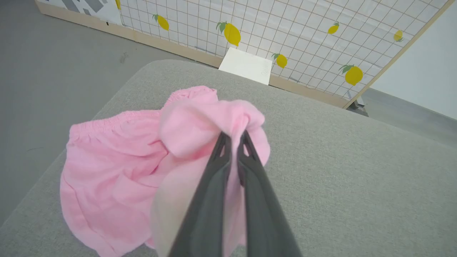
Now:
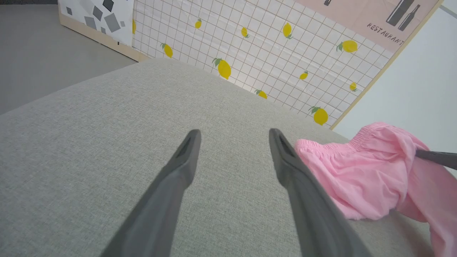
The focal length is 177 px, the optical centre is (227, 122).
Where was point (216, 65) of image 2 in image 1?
[222, 30]
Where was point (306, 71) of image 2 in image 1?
[337, 23]
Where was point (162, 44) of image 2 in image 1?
[154, 16]
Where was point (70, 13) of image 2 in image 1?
[47, 0]
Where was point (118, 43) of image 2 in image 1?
[107, 23]
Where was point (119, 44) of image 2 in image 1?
[109, 25]
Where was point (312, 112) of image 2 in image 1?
[344, 71]
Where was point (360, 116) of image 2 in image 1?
[401, 65]
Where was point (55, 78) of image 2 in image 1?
[57, 85]
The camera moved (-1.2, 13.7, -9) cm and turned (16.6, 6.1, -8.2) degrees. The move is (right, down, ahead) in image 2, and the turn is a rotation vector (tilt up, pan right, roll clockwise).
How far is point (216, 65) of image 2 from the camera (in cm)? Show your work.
Match in image 1: (222, 30)
Lens distortion: small
With the camera's turn undone = (222, 30) rotated by (-16.6, -6.1, 8.2) degrees = (213, 87)
Shift in y = 87 − 65 = 22 px
Pixels from centre = 87 − 122 = -35 px
Depth = (focal length × move down − pixels from centre × move ahead) ÷ shift = (177 × 13.7 − (-35) × (-9)) ÷ 22 = (2424.9 − 315) ÷ 22 = 2109.9 ÷ 22 = 95.9 cm
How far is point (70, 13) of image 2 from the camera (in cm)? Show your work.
Match in image 1: (47, 0)
Lens distortion: too large to triangulate
Estimated depth ≈ 103.4 cm
